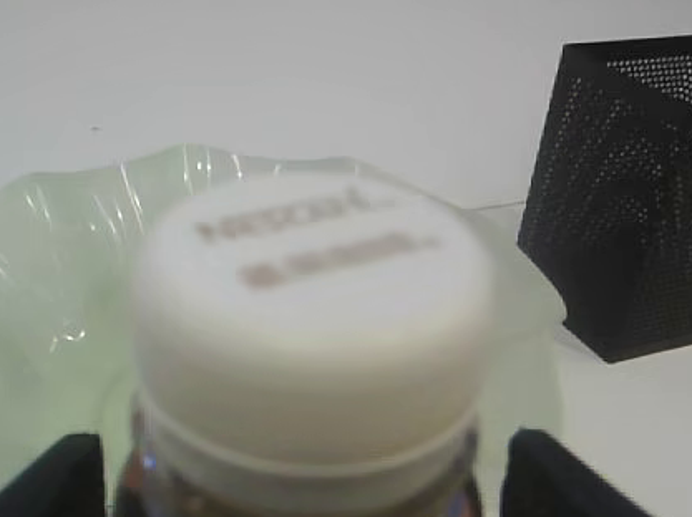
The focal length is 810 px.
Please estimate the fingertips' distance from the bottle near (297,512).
55 mm away.
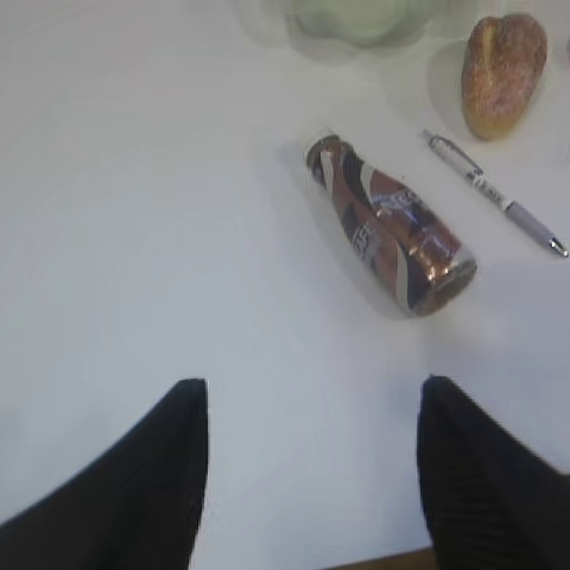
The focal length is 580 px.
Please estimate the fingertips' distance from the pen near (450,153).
385 mm away.
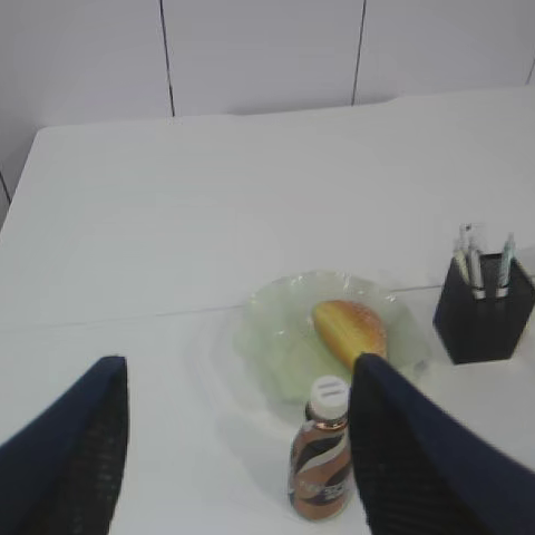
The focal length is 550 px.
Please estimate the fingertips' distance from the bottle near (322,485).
405 mm away.
